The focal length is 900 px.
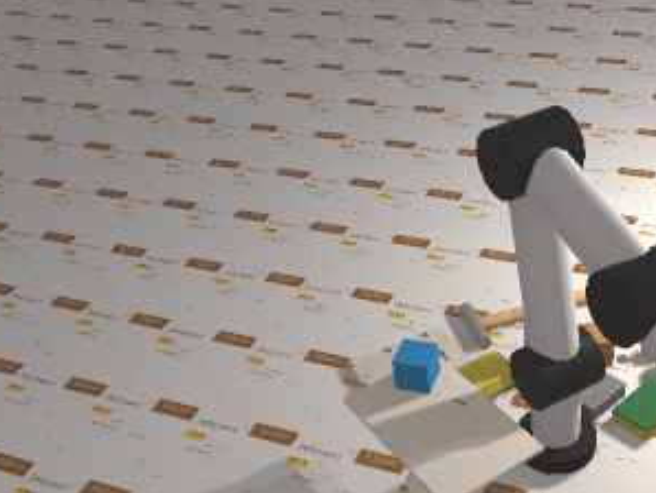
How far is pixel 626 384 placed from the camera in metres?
1.437

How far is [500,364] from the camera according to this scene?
1.466m

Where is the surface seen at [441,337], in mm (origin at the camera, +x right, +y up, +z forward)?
(203, -162, 1587)

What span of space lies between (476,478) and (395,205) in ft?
3.104

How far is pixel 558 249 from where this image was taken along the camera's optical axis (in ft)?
3.775

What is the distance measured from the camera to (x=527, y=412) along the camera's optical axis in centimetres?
137.5

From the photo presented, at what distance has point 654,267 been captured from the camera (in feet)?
3.156

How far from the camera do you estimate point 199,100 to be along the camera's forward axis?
2.615 m

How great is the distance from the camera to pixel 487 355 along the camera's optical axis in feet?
4.887

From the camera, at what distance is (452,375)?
1.320 meters

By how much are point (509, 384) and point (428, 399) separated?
23.6cm

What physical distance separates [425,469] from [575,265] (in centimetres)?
70.8

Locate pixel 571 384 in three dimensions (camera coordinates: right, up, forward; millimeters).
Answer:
(339, -191, 1216)

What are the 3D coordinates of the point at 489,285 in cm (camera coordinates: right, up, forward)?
(31.3, -7.4, 171.6)

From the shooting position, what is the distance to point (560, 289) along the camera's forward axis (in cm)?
117.1
